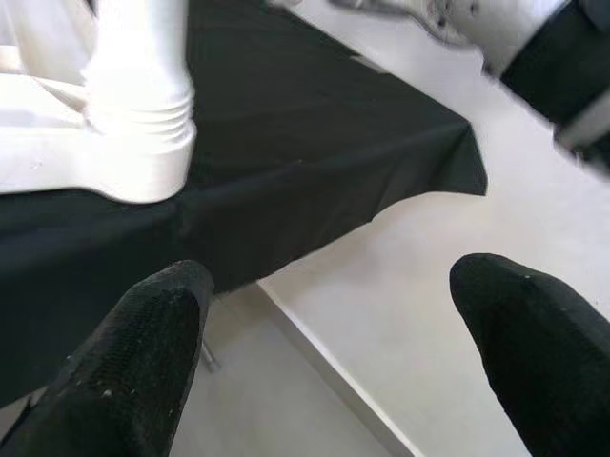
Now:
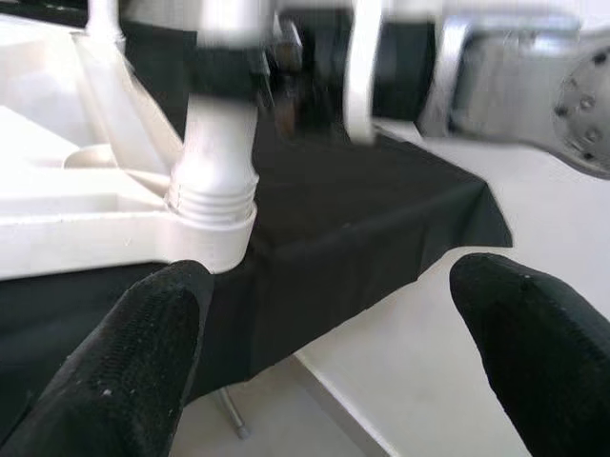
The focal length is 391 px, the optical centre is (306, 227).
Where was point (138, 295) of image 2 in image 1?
on the gripper
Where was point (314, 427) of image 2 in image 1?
[283, 360]
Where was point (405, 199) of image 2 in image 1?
[382, 143]
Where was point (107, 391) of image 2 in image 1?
on the gripper
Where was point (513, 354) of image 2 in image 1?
on the gripper
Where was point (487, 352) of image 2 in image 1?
on the gripper
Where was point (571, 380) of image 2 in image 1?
on the gripper
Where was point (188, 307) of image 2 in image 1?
on the gripper
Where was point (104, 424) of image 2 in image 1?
on the gripper
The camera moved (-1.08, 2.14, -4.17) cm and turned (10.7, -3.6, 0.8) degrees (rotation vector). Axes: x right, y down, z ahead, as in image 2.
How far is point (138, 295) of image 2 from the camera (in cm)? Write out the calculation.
In image 1: it moves with the camera, so can't triangulate
Depth ≈ 7.4 cm
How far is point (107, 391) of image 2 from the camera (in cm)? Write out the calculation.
In image 1: it moves with the camera, so can't triangulate
Depth ≈ 5.7 cm
